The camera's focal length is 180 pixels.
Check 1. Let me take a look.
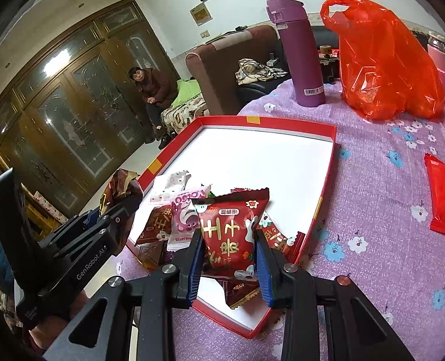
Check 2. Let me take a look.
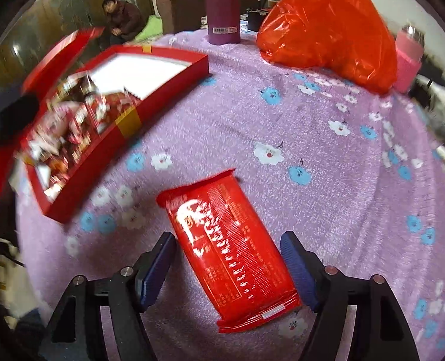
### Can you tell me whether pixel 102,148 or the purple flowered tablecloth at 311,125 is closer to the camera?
pixel 102,148

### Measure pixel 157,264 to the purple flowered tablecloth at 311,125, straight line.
18.1cm

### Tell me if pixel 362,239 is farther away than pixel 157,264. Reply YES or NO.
YES

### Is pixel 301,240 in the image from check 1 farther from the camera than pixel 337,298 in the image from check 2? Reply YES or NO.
YES

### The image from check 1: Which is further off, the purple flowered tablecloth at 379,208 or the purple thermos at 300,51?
the purple thermos

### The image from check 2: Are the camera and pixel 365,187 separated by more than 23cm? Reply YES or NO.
NO

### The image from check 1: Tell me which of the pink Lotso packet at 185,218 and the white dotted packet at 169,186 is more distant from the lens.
the white dotted packet

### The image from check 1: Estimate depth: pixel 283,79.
117.1cm

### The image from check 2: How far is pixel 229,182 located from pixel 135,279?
8.5cm

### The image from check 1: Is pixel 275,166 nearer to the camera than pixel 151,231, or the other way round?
pixel 151,231

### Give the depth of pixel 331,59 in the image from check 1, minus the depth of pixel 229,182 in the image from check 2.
20.7cm

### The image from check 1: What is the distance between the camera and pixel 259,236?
10.7cm

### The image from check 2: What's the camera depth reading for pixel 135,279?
6.8cm

